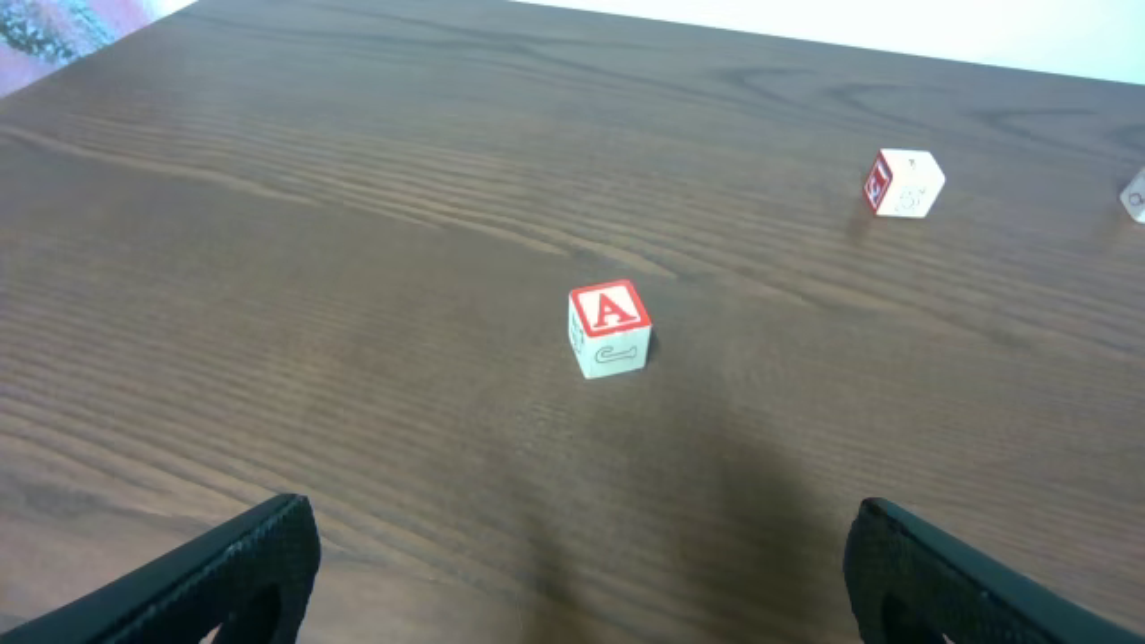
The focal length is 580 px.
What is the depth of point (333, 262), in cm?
31.6
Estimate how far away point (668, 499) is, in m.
0.230
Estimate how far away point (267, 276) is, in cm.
30.7
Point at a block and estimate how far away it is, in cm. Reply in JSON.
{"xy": [610, 322], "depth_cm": 25.3}
